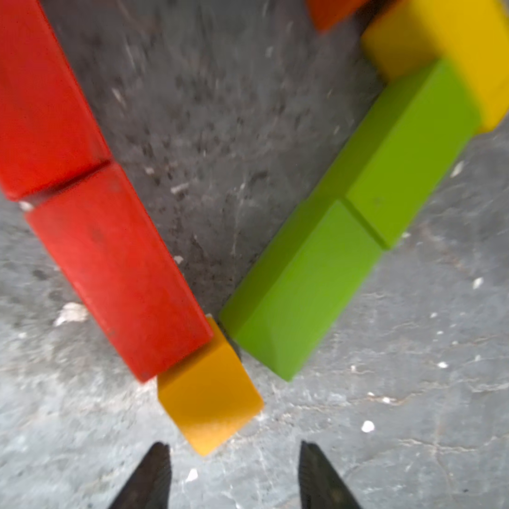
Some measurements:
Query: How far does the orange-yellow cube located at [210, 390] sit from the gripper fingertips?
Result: Estimated at 2.3 cm.
